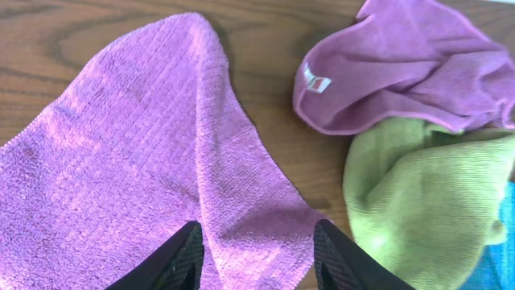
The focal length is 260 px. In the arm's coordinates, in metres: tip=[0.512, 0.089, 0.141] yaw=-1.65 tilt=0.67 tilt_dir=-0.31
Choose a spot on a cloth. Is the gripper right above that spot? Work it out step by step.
Cloth: at (426, 176)
Spot straight below the gripper: (227, 218)
Gap right in the image ≈ 0.177 m
Gap up in the image ≈ 0.038 m
Image right, in the arm's axes = (cos(yaw), sin(yaw)) = (cos(-1.65), sin(-1.65)) = (-0.079, -0.997)
Image up, in the arm's axes = (-sin(yaw), cos(yaw)) = (0.997, -0.079)
Move = gap right · image right + gap up · image up = 0.177 · (-0.079, -0.997) + 0.038 · (0.997, -0.079) = (0.024, -0.179) m
New position = tip + move = (0.512, 0.089) + (0.024, -0.179) = (0.536, -0.090) m
Distance to move = √(0.024² + (-0.179)²) = 0.181 m
Lined up (within 0.02 m)? 0.181 ≥ 0.02, so no
